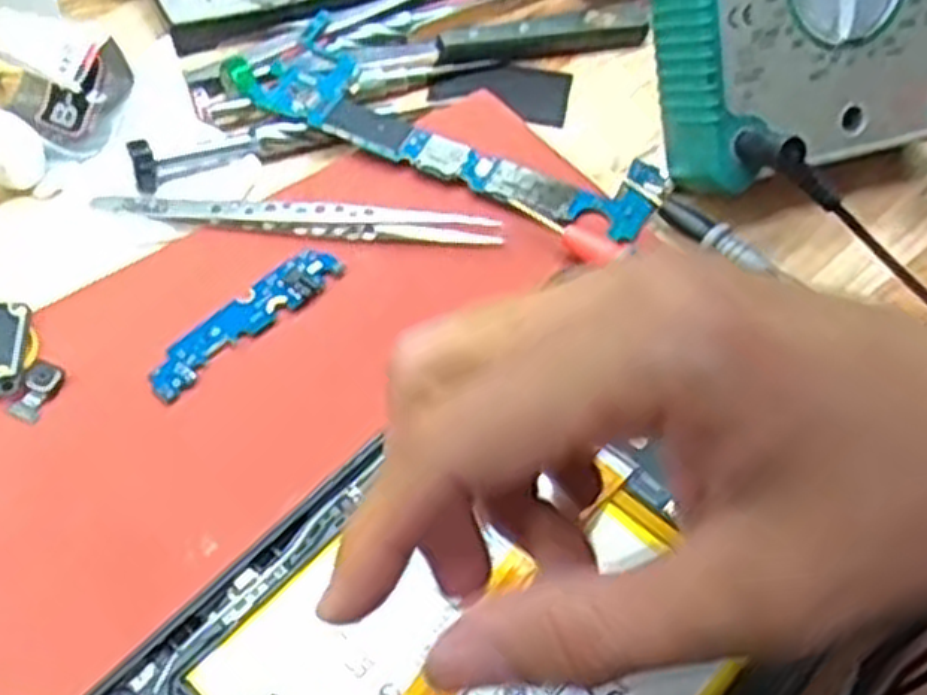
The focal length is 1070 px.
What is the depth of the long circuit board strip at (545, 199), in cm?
37.7
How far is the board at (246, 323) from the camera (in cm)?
32.7
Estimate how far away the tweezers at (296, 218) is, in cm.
34.7
